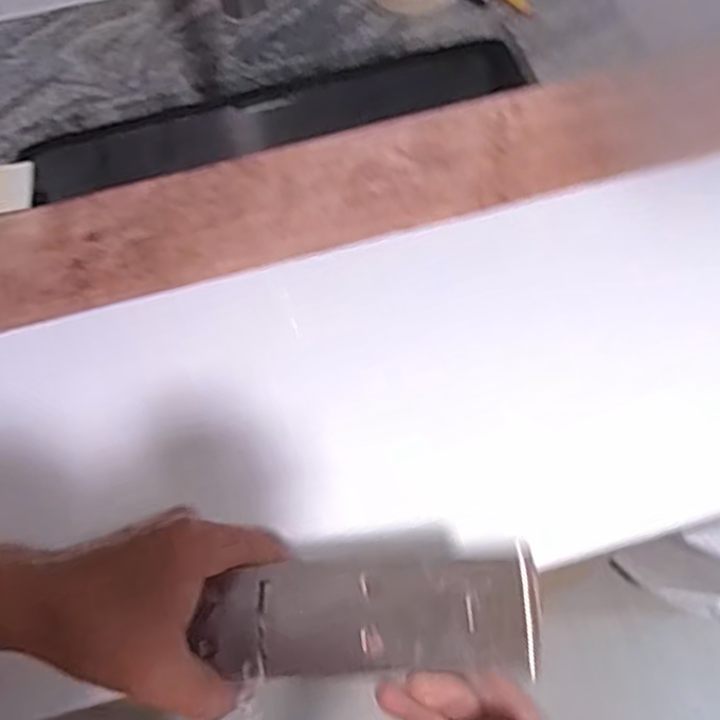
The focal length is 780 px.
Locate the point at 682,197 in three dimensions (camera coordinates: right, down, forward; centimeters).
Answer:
(25.2, -12.7, 60.8)

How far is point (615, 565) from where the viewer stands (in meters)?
1.152

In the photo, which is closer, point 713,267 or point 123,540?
point 123,540

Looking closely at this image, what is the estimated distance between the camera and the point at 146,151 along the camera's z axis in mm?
816

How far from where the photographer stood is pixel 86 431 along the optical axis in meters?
0.547

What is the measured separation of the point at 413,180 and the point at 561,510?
11.45 inches

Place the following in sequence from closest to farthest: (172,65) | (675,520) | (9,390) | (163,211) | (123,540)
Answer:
1. (123,540)
2. (675,520)
3. (9,390)
4. (163,211)
5. (172,65)

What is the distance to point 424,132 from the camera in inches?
25.89

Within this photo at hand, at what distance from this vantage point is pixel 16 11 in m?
0.742

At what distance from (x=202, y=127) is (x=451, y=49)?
0.265 m

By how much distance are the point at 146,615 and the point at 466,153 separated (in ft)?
1.481

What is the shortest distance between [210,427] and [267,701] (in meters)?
0.884

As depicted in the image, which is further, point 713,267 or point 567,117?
point 567,117

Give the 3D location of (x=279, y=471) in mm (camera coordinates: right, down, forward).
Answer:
(-55, 76, 532)

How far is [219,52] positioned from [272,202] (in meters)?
0.204

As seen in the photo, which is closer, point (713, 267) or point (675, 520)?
point (675, 520)

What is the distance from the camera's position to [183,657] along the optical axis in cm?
35.9

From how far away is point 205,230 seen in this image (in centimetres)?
62.0

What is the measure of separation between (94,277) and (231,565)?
32.0 centimetres

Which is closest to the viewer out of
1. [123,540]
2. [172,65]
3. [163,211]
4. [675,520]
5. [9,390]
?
[123,540]

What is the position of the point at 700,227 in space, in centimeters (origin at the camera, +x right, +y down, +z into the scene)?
(26.3, -10.3, 60.1)

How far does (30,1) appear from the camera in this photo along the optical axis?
74.0 centimetres

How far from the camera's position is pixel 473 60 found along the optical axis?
30.85 inches
